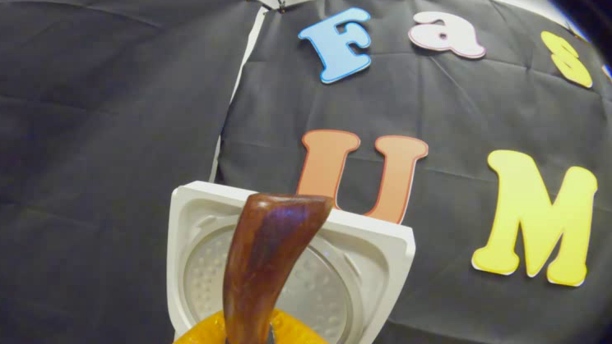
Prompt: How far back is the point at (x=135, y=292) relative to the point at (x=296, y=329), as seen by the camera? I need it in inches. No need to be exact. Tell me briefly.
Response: About 19 inches further away.

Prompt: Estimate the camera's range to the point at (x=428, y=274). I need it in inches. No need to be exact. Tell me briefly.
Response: 19 inches or so.

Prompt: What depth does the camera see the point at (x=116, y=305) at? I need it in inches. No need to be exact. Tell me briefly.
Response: About 22 inches from the camera.

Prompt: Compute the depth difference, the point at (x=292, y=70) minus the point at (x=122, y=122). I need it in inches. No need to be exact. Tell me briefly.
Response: Estimated 6 inches.

